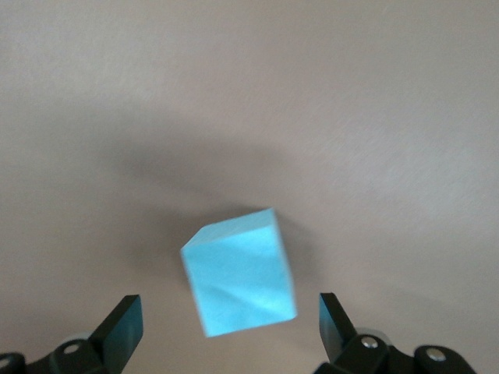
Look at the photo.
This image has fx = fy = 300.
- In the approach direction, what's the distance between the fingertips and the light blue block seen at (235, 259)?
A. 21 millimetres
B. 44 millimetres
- A. 21 millimetres
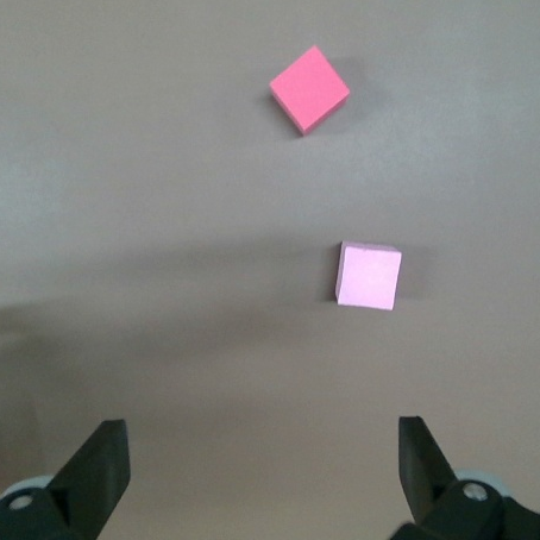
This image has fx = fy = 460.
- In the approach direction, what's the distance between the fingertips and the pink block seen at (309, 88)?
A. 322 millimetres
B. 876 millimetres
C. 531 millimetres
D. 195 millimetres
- A. 322 millimetres
